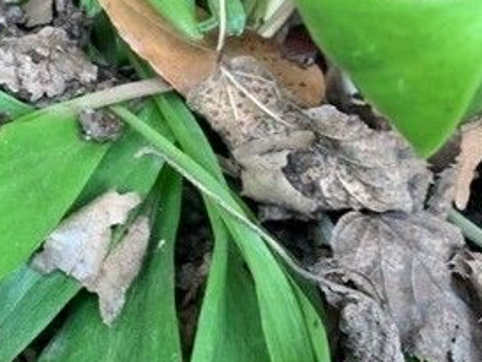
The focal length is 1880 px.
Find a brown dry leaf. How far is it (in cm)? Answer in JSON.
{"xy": [306, 147], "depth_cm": 52.8}
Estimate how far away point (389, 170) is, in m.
0.53
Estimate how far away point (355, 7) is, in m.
0.40
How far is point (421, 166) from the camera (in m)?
0.53
